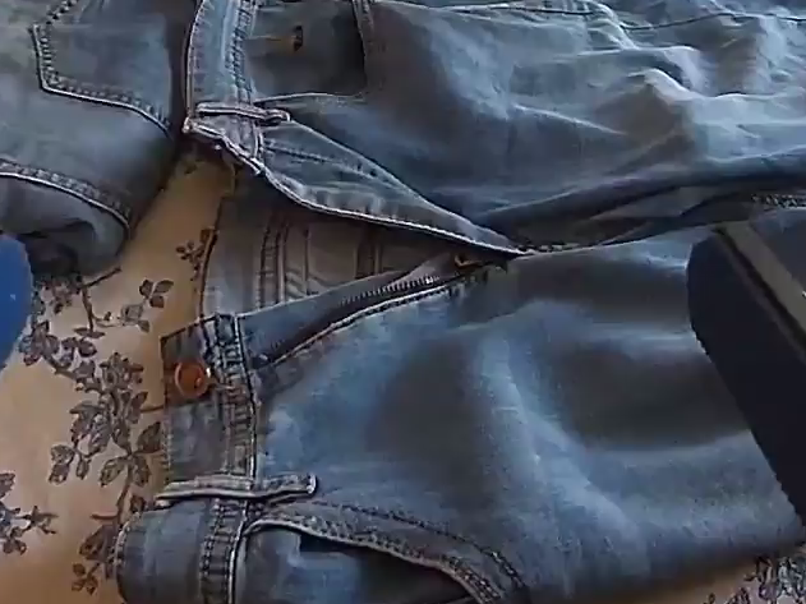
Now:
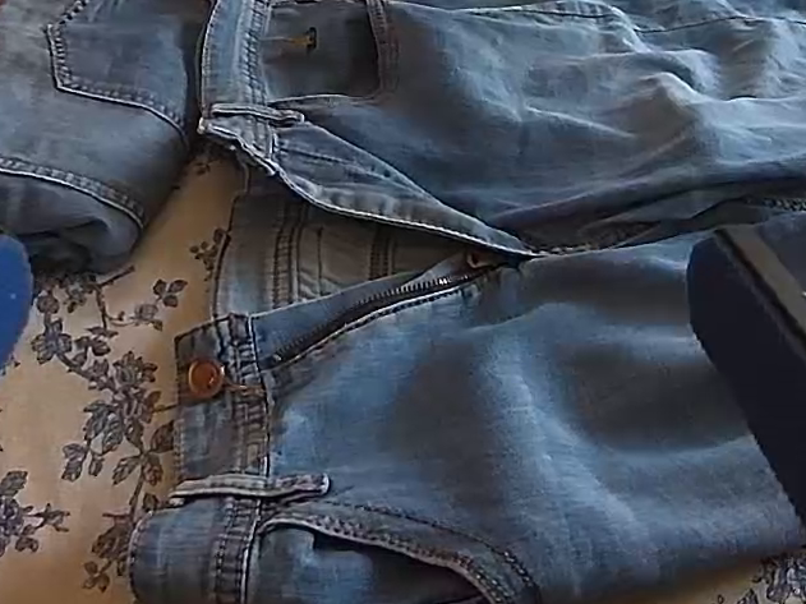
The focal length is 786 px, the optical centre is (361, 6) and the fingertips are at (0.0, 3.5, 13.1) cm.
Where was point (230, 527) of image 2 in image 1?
[217, 529]
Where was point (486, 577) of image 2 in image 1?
[474, 578]
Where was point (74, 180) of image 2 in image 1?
[60, 181]
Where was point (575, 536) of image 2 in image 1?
[565, 536]
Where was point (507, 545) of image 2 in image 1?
[496, 546]
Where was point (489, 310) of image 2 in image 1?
[477, 309]
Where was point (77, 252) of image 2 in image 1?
[64, 253]
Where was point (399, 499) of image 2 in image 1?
[387, 500]
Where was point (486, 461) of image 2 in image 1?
[474, 461]
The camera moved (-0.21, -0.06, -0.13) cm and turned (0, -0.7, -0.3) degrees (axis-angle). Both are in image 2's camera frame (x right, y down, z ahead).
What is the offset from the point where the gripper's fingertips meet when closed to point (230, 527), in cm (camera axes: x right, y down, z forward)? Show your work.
Same point in image 1: (217, 529)
Lens distortion: too large to triangulate
Depth by eye ≈ 20.4 cm
Right of the camera ≈ -4.1 cm
Down from the camera ≈ 16.3 cm
From the fingertips = (right, down, depth) - fingertips = (-4.1, 16.3, 20.4) - (0.0, 3.5, 13.1) = (-4.1, 12.8, 7.3) cm
Between the fingers? no
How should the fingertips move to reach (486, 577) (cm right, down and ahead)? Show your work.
Same point in image 1: (474, 578)
Lens distortion: too large to triangulate
Depth by eye ≈ 18.2 cm
Right of the camera ≈ 3.6 cm
Down from the camera ≈ 16.6 cm
From the fingertips = (right, down, depth) - fingertips = (3.6, 16.6, 18.2) - (0.0, 3.5, 13.1) = (3.6, 13.1, 5.1) cm
Between the fingers? no
